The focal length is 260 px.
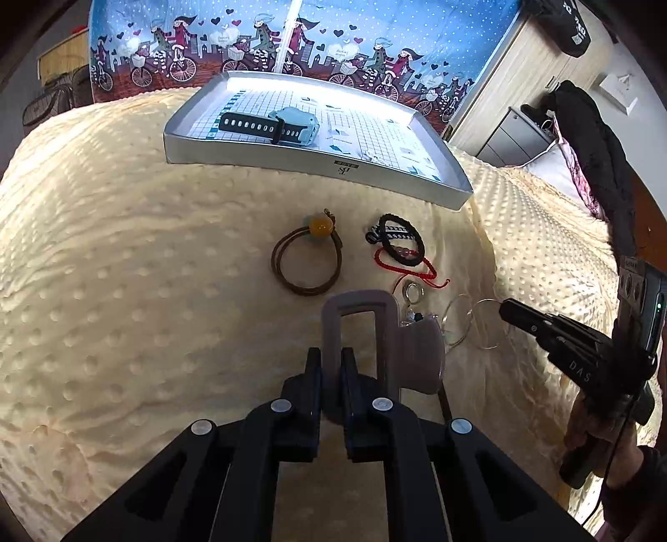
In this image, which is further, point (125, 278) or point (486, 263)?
point (486, 263)

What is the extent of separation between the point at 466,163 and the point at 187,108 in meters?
0.447

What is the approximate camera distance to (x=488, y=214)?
1.034 ft

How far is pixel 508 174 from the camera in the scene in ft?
1.993

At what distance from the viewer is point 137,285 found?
4.89 inches

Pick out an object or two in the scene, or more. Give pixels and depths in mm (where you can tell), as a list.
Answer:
- curtain (249, 37)
- small ring (414, 292)
- cord bracelet (306, 267)
- tray (291, 160): 214 mm
- bed (104, 249)
- watch (271, 124): 181 mm

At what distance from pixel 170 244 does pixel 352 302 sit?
0.427 ft

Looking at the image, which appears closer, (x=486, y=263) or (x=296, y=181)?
(x=296, y=181)

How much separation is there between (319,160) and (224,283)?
0.143 m

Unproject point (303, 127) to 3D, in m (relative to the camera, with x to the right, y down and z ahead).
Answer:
(-0.024, -0.153, 0.205)

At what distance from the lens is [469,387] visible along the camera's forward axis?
177 mm

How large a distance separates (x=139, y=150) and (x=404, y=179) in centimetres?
27.5

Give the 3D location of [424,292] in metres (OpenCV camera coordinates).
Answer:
(0.082, 0.002, 0.211)

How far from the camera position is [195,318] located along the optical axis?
0.437 ft

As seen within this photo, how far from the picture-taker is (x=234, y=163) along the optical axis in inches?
8.21

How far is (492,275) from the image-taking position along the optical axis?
0.258 metres

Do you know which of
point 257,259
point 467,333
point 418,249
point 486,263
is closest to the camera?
point 257,259

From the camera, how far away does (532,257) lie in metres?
0.307
